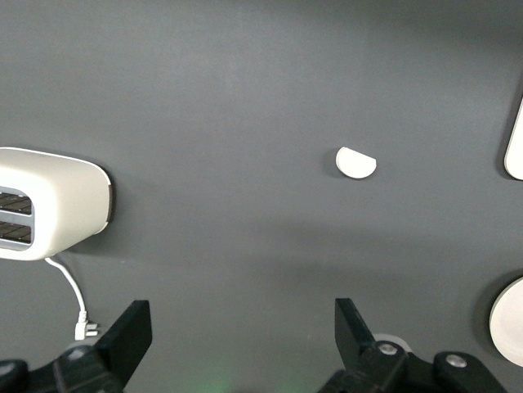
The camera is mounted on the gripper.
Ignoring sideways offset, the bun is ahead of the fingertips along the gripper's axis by 372 mm.
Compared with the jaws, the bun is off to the right.
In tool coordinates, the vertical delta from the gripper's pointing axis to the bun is 92 mm up.
